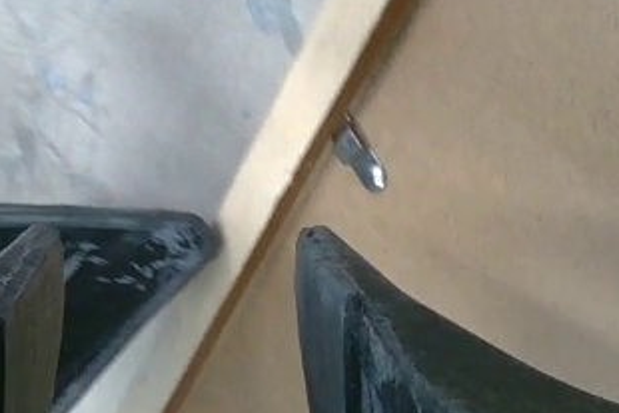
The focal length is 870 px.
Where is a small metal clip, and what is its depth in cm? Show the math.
Position in the image: (356, 152)
Edge pixels: (340, 130), (380, 190)
Span in pixels = √((380 − 340)² + (190 − 130)²) = 72 px
Physical span ≈ 1.7 cm
Depth = focal length × physical span ÷ span in pixels = 870 × 1.7 ÷ 72 = 20.5 cm
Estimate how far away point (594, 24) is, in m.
0.16
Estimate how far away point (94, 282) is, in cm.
21.2
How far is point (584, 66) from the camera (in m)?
0.16
